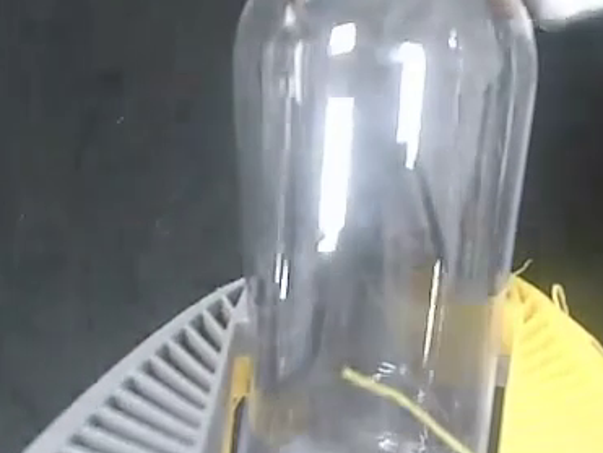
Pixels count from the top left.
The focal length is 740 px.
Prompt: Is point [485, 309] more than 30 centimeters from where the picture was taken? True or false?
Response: false

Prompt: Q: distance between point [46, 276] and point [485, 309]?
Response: Somewhere around 17.4 centimeters.

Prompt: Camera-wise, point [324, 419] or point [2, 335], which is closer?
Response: Pretty sure it's point [324, 419].

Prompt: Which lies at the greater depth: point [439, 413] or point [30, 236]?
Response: Point [30, 236], I'd say.

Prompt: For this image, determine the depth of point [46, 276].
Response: Roughly 24.6 centimeters from the viewpoint.

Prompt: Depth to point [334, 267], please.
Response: That's 10.7 centimeters.

